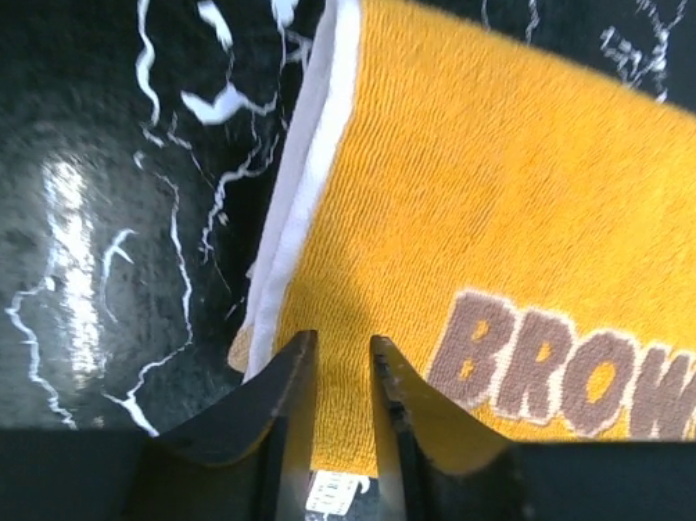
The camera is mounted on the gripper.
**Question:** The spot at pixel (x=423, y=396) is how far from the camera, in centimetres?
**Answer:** 9.6 centimetres

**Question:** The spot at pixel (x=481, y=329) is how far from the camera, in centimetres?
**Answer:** 16.3 centimetres

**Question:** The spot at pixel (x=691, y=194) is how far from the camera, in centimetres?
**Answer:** 16.8 centimetres

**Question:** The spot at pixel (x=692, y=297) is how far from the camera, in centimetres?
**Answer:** 17.9 centimetres

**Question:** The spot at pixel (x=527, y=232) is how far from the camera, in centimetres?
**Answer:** 15.7 centimetres

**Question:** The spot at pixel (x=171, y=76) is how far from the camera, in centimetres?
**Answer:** 14.4 centimetres

